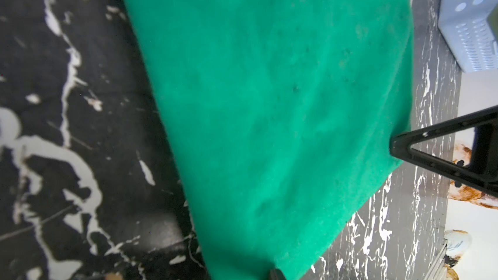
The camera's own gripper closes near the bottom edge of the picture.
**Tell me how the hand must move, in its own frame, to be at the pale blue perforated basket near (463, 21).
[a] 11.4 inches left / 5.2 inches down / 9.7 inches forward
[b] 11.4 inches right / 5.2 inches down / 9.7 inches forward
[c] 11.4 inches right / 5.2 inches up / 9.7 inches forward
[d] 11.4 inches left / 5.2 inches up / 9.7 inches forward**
c

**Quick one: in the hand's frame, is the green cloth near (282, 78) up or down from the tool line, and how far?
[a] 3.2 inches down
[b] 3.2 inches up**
b

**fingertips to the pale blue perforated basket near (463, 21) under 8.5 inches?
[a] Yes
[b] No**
b

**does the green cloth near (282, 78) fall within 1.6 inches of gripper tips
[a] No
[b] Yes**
a

